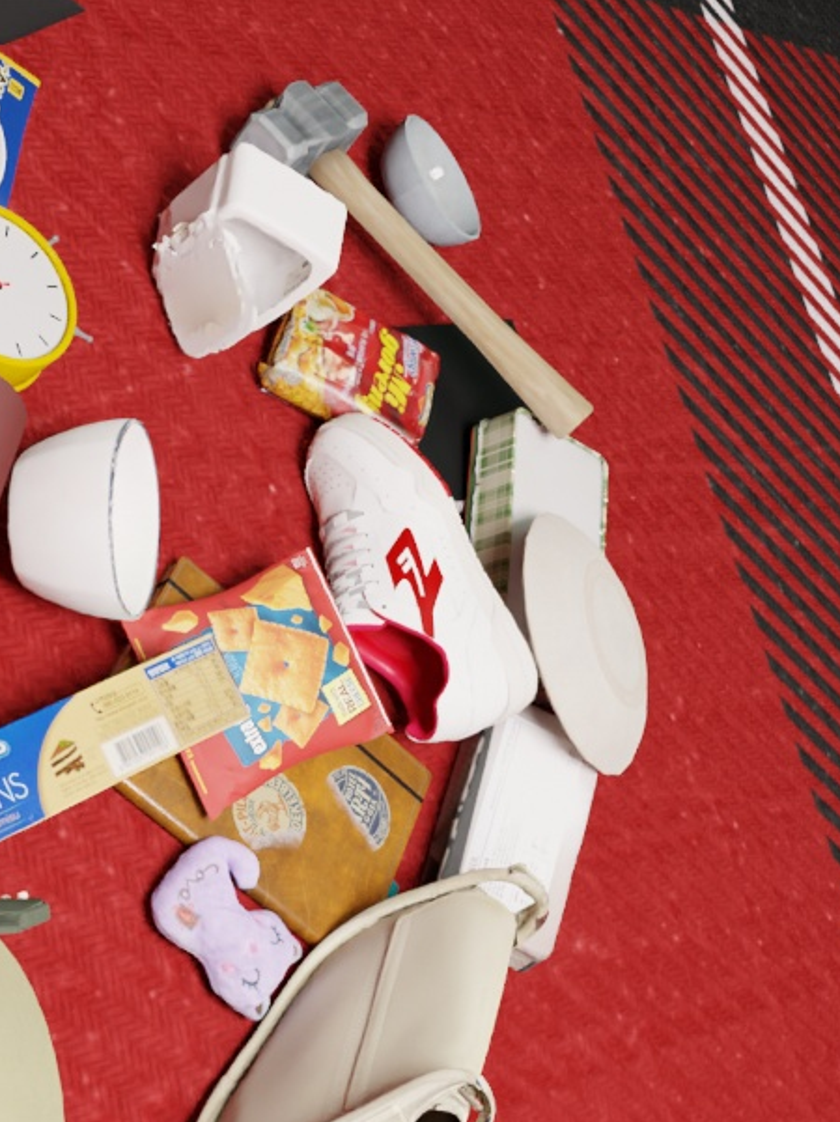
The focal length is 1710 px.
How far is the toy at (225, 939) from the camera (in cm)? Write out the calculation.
Endpoints: (176, 858), (285, 978)
True span ≈ 9.5 cm
Span in the image = √((285 - 176)² + (978 - 858)²) = 162 px
Depth = focal length · true span / span in the image = 1710 · 9.5 / 162 = 100.3 cm
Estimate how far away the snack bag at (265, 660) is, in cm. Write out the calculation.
Endpoints: (159, 603), (247, 795)
True span ≈ 13.0 cm
Span in the image = √((247 - 159)² + (795 - 603)²) = 211 px
Depth = focal length · true span / span in the image = 1710 · 13.0 / 211 = 105.4 cm
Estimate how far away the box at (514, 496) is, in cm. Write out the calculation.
Endpoints: (508, 412), (508, 601)
True span ≈ 13.9 cm
Span in the image = 601 - 412 = 189 px
Depth = focal length · true span / span in the image = 1710 · 13.9 / 189 = 125.8 cm
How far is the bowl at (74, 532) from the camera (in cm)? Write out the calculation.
Endpoints: (109, 419), (109, 620)
True span ≈ 11.6 cm
Span in the image = 620 - 419 = 201 px
Depth = focal length · true span / span in the image = 1710 · 11.6 / 201 = 98.7 cm
